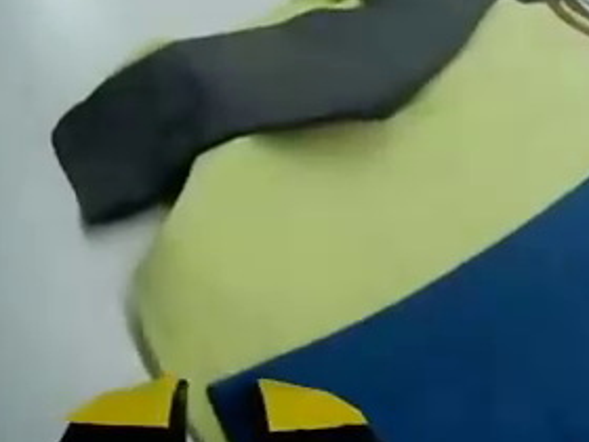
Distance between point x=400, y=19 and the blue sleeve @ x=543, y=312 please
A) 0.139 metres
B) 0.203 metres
B)
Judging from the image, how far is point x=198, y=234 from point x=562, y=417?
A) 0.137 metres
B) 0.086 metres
A)
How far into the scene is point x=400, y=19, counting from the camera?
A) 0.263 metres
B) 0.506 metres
A)
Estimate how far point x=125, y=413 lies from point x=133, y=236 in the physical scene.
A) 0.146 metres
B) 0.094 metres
B)
